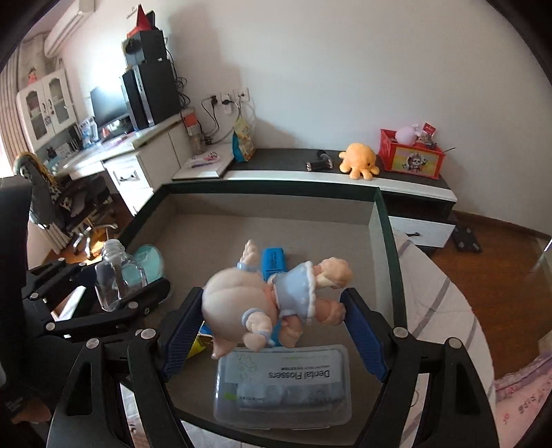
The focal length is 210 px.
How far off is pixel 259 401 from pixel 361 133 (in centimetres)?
123.8

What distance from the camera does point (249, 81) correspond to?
0.93 meters

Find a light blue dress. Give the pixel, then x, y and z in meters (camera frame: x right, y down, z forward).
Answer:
(294, 292), at (0.011, 0.027, 0.099)

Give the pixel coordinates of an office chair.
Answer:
(83,203)

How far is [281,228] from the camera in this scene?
0.25 meters

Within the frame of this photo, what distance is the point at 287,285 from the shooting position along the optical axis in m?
0.10

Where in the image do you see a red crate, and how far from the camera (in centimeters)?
[411,155], 82.3 centimeters

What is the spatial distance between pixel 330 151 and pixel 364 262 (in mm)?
1045

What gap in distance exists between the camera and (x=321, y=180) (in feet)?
2.89

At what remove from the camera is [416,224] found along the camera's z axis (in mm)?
868

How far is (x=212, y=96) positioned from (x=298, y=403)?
4.423 feet

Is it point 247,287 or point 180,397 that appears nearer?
point 247,287

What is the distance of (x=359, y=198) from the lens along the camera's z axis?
0.22m

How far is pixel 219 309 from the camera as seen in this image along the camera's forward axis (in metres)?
0.09

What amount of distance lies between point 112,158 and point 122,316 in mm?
1119

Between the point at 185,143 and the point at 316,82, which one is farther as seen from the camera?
the point at 185,143

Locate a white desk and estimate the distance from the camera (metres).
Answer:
(131,172), 0.841 metres

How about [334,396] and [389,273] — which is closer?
[334,396]

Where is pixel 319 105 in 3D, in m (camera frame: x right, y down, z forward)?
(0.252, -0.696, 0.963)

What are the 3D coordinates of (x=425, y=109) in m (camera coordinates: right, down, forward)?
(0.845, -0.697, 0.783)

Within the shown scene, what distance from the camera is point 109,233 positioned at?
1.49m
